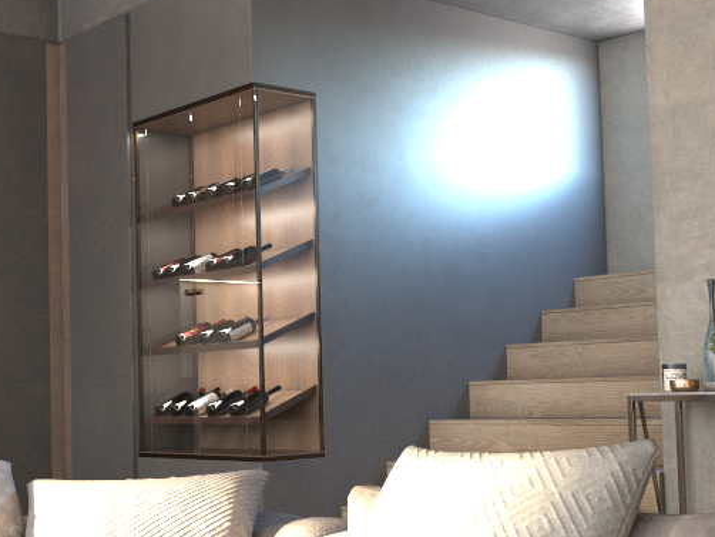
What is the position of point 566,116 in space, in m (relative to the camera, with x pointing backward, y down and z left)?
(-6.84, -0.82, -1.13)

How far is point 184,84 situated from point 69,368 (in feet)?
5.54

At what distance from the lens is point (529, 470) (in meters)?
1.81

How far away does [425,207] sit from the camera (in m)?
6.07

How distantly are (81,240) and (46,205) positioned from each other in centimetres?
31

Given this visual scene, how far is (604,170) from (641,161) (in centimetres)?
25

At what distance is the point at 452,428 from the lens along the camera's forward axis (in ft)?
19.2

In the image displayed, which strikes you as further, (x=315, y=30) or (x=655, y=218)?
(x=315, y=30)

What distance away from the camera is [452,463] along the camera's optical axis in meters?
1.96

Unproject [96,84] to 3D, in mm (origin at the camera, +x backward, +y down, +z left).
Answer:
(-6444, -933, 1329)

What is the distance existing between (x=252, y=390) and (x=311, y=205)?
34.2 inches

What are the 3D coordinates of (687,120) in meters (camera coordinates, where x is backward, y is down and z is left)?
(-4.64, -0.54, -1.21)

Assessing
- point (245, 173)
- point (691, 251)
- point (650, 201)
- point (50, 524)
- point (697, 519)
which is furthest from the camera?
point (650, 201)

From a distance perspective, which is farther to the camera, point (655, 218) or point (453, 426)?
point (453, 426)

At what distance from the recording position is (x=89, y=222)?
6.45m

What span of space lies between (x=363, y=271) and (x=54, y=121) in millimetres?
2039

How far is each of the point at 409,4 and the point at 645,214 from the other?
5.79 feet

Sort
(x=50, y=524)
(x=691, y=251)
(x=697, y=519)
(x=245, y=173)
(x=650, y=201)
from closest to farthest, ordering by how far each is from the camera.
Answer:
(x=697, y=519) → (x=50, y=524) → (x=691, y=251) → (x=245, y=173) → (x=650, y=201)

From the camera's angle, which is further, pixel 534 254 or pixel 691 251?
pixel 534 254

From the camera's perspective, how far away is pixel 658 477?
463 centimetres

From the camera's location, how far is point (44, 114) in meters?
6.67

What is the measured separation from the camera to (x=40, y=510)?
8.40ft

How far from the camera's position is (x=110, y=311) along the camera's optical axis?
6.26 metres
